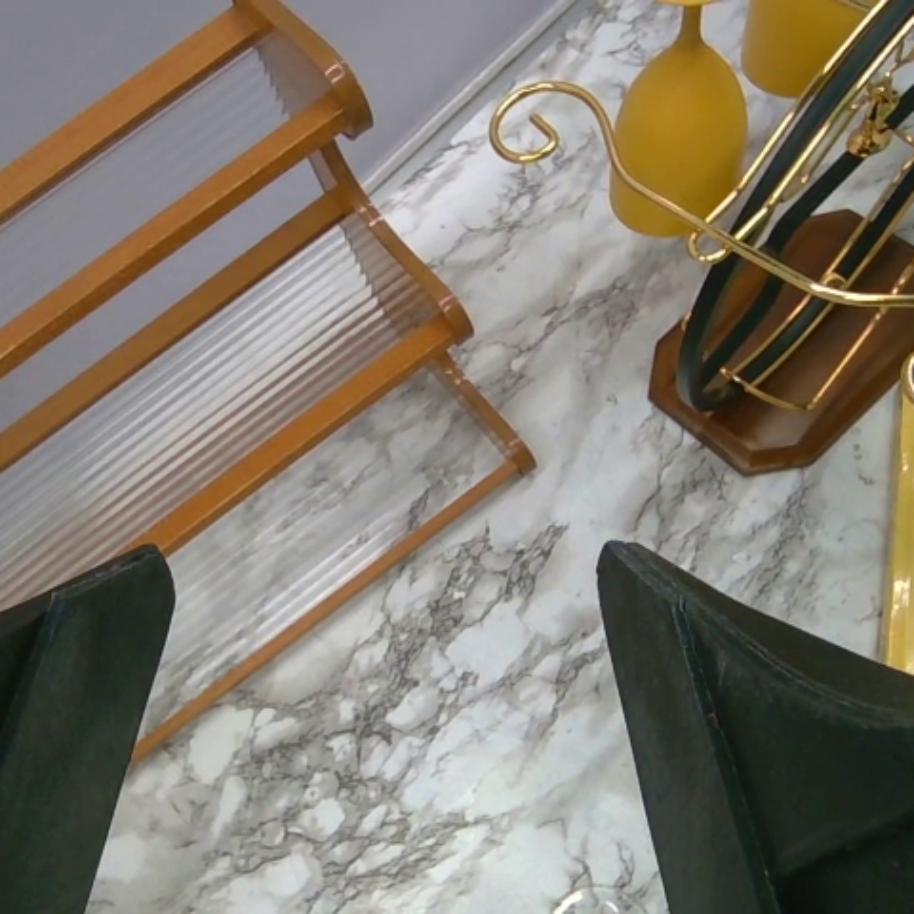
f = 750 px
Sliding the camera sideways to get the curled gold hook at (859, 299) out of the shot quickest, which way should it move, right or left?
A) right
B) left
B
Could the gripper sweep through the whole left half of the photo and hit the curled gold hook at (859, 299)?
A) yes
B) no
B
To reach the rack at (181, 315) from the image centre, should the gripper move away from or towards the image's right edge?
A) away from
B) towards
A
